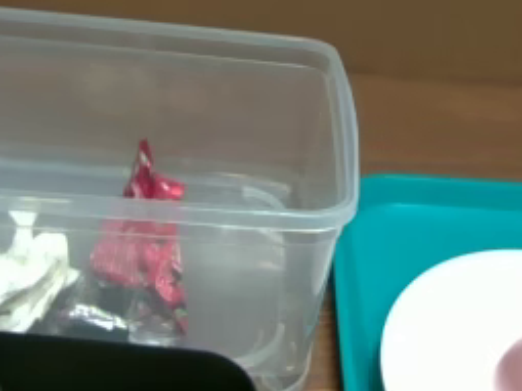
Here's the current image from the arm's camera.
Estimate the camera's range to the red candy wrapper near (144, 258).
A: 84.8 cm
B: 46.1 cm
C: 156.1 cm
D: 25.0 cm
D
